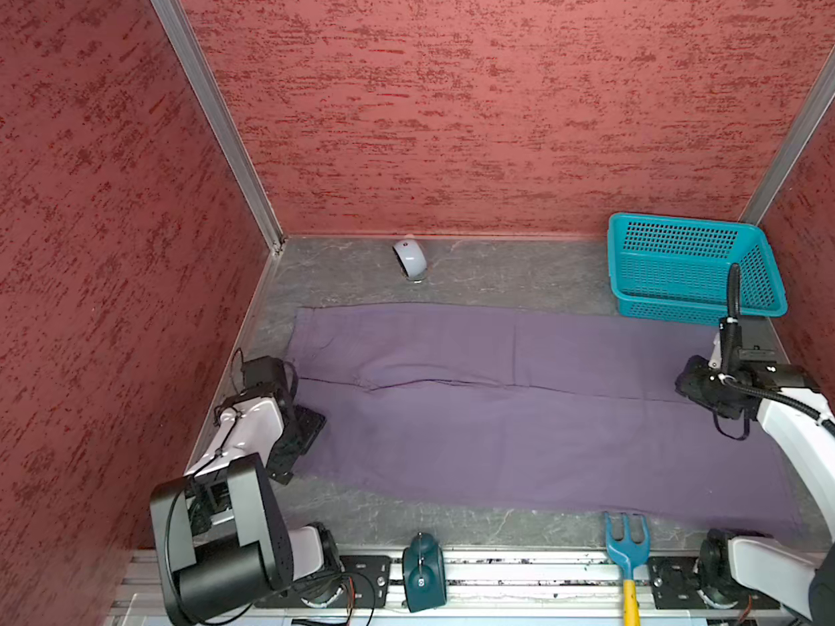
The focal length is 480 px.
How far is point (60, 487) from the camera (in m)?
0.644
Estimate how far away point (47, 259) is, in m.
0.621
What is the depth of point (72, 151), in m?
0.659
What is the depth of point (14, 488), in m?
0.580
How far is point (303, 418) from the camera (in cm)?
82.4
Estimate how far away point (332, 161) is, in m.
1.094
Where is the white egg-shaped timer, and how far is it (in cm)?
(409, 253), 108.9 cm
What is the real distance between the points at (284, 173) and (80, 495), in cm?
71.5
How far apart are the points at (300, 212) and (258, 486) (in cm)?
89.1
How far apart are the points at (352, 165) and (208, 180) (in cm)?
29.2
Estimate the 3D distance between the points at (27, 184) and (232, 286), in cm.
50.4
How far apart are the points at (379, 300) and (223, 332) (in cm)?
33.4
